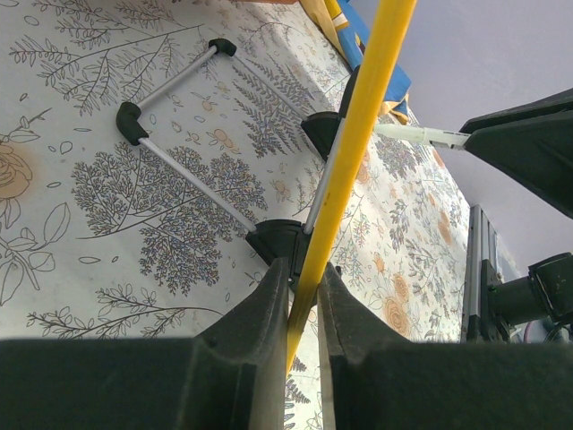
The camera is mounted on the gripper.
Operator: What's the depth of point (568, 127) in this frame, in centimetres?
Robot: 19.6 centimetres.
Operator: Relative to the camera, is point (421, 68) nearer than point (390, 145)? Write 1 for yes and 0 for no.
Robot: 0
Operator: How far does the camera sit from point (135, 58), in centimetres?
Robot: 26.3 centimetres.
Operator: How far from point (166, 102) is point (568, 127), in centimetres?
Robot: 24.5 centimetres.
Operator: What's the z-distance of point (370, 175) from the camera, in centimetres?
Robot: 45.9 centimetres.
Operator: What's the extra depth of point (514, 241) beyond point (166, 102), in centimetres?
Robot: 53.5 centimetres.
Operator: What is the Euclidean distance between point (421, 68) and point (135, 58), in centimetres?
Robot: 63.4 centimetres.
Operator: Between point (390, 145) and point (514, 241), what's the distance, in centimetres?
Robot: 44.4 centimetres.
